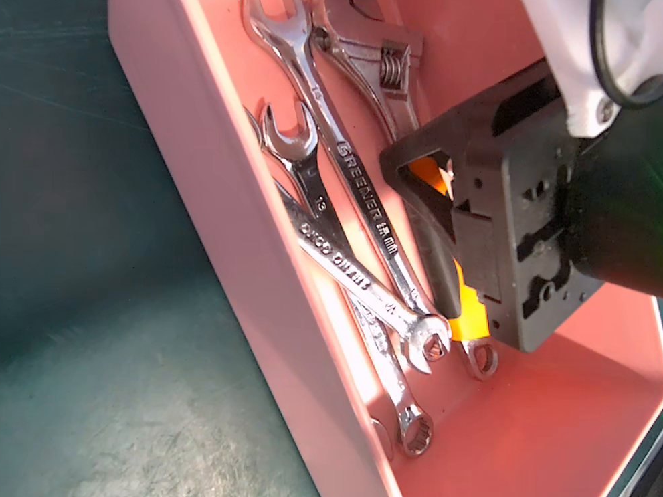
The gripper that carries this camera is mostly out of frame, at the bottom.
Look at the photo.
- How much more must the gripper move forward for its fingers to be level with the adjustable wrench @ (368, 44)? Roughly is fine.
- Looks like 6 inches.
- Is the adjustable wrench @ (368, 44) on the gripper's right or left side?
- Right!
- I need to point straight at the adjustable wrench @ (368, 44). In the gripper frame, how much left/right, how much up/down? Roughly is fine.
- Go 1 inch to the right and 3 inches up.
